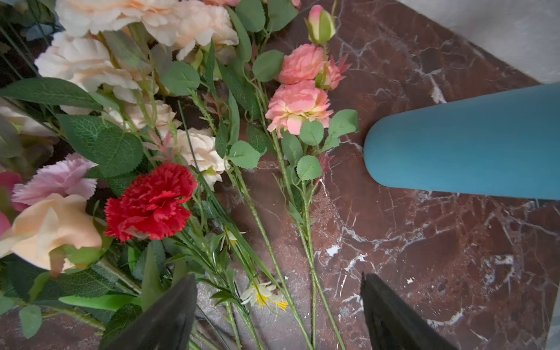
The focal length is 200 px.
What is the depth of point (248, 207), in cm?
26.2
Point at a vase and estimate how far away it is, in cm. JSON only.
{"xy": [470, 142], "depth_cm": 16.6}
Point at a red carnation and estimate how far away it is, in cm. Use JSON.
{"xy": [151, 203], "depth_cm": 14.4}
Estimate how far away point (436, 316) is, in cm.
34.8
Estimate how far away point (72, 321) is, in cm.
22.0
